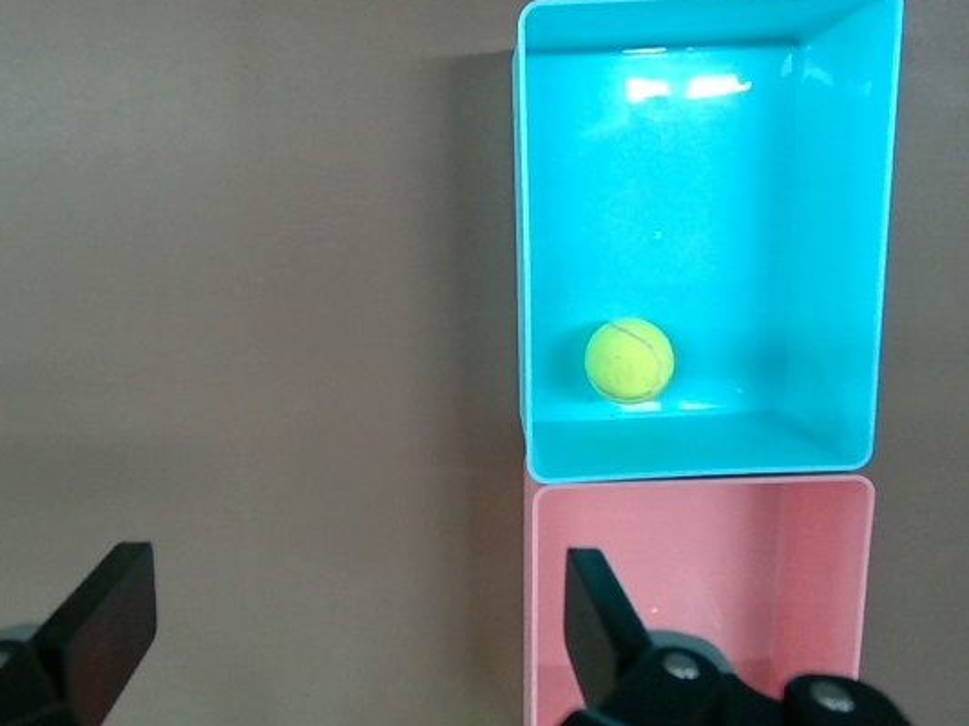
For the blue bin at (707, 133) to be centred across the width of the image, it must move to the left.
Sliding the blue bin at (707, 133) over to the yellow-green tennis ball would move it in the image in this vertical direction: down.
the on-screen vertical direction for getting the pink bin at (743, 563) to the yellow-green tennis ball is up
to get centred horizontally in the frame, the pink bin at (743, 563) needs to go left.
